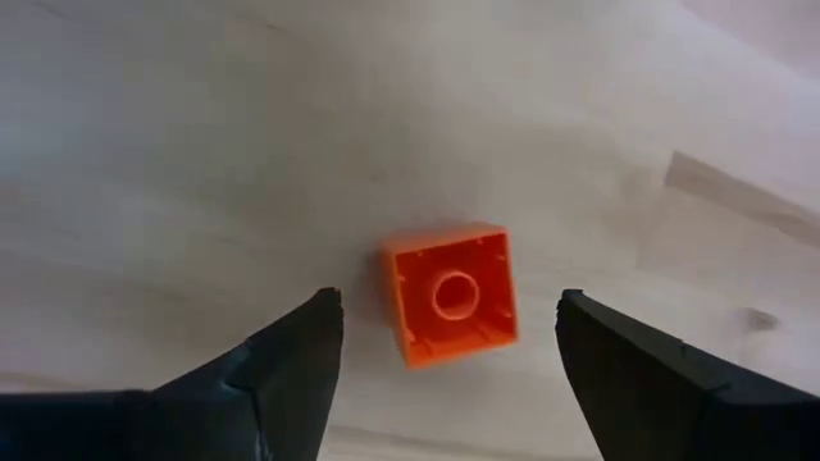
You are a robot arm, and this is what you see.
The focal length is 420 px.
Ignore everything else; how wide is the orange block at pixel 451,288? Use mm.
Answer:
Around 32 mm
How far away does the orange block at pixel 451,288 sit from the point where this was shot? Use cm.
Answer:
Around 11.3 cm
